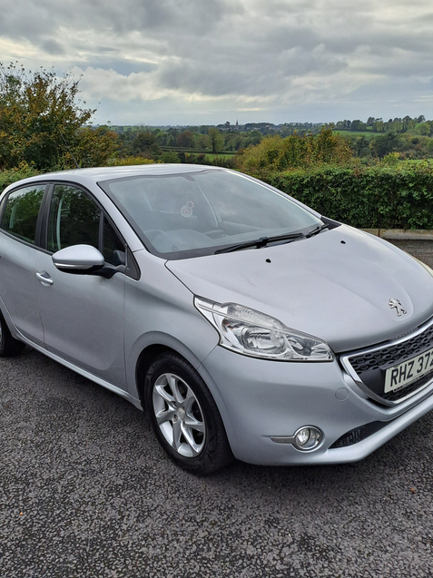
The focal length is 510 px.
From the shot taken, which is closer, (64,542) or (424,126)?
(64,542)

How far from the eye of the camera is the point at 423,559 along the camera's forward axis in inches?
85.6

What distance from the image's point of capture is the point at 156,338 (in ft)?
8.94

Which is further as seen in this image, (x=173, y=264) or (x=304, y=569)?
(x=173, y=264)

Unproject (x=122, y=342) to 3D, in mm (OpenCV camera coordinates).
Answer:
(-555, 315, 3014)

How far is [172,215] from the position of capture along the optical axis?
332 cm

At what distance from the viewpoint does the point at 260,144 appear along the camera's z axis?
69.3 meters

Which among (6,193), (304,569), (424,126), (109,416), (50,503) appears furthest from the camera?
(424,126)

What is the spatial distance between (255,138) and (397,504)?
135 ft

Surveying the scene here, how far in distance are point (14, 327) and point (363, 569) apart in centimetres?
323

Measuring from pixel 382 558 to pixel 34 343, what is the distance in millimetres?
2914

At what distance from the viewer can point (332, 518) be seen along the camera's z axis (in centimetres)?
246

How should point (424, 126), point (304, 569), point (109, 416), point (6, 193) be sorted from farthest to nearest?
point (424, 126)
point (6, 193)
point (109, 416)
point (304, 569)

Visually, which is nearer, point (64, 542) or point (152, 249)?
point (64, 542)

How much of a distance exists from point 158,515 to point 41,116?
1800 centimetres

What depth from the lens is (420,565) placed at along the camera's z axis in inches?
84.4

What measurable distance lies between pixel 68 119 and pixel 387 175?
13672 millimetres

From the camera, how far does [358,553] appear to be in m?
2.24

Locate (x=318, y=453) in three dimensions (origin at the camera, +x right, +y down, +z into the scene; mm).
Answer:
(477, 772, 2400)

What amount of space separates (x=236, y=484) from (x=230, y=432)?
443 mm

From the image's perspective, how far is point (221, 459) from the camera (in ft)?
8.52

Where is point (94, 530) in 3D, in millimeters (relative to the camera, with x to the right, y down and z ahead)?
(-589, 1170, 2468)

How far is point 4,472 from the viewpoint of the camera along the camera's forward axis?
2.99 meters
